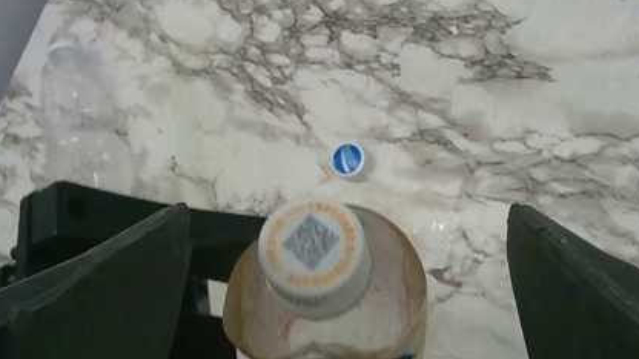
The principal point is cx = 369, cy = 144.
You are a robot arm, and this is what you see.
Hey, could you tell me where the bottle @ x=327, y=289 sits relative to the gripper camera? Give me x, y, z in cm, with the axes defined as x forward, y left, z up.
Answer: 15.7, 1.1, -3.8
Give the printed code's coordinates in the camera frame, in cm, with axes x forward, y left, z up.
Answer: 16.2, 1.6, -2.6
